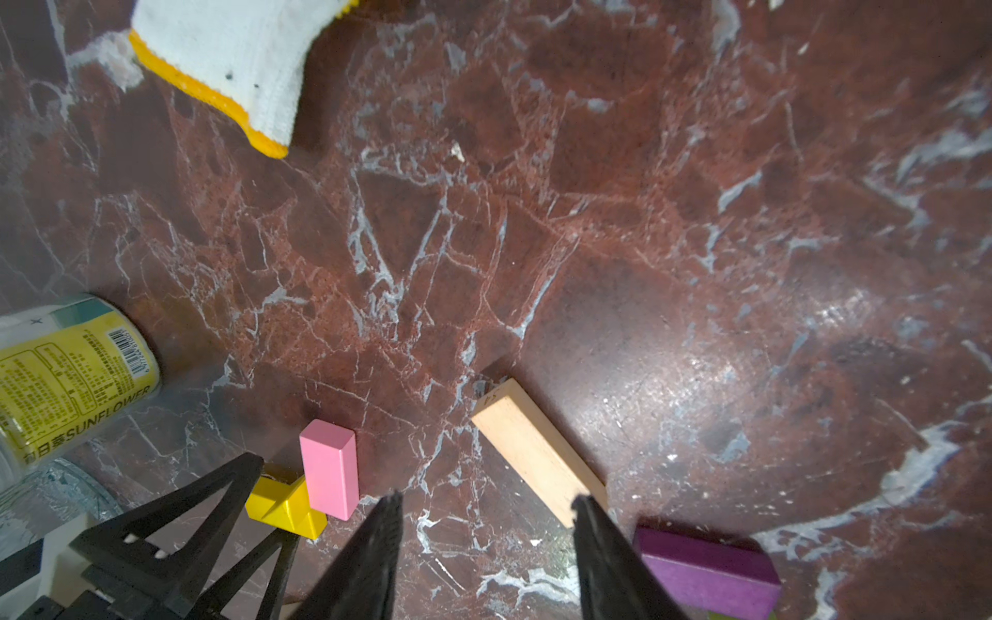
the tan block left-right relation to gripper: Right
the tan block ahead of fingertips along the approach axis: 5.7 cm
